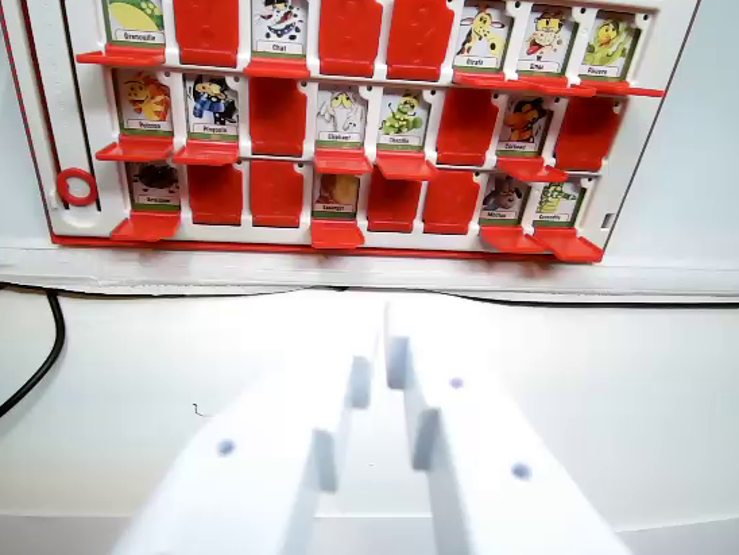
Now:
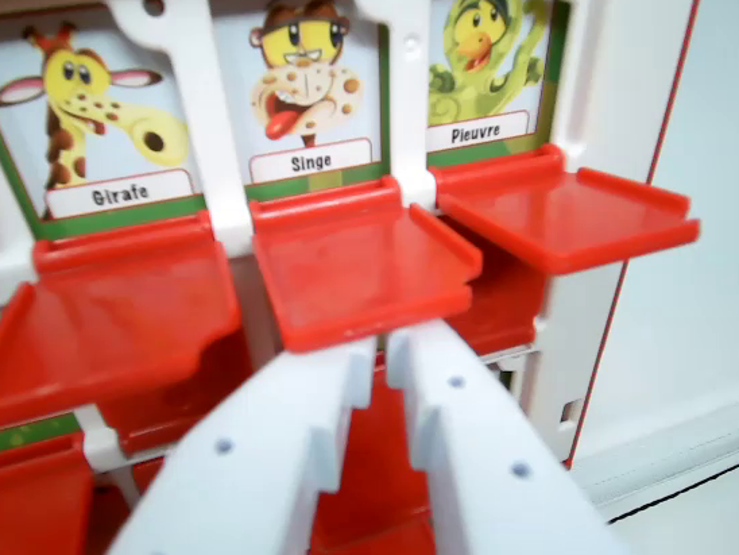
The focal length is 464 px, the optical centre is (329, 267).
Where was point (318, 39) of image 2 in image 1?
[554, 24]
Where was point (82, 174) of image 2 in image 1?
[468, 52]
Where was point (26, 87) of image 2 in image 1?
[468, 20]
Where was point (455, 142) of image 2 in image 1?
[589, 72]
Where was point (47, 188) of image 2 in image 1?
[457, 53]
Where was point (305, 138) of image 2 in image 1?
[538, 56]
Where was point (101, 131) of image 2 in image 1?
[480, 39]
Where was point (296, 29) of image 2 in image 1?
[548, 19]
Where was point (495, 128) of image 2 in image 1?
[605, 71]
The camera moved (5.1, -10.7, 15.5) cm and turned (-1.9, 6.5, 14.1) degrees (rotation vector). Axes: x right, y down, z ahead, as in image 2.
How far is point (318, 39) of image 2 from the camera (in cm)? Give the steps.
In image 1: (554, 24)
Lens distortion: small
Without the rotation = (554, 24) rotated by (1.9, -6.5, -14.1) degrees = (431, -26)
Parallax in x = 431 − 318 = 113 px
Pixels from centre = 431 − 329 = 102 px
Depth = (focal length × move right − pixels from centre × move ahead) / parallax = (464 × 5.1 − 102 × 15.5) / 113 = (2366.4 − 1581) / 113 = 785.4 / 113 = 7.0 cm
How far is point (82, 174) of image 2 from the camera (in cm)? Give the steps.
In image 1: (468, 52)
Lens distortion: small
Without the rotation = (468, 52) rotated by (1.9, -6.5, -14.1) degrees = (357, 17)
Parallax in x = 357 − 82 = 275 px
Pixels from centre = 357 − 329 = 28 px
Depth = (focal length × move right − pixels from centre × move ahead) / parallax = (464 × 5.1 − 28 × 15.5) / 275 = (2366.4 − 434) / 275 = 1932.4 / 275 = 7.0 cm
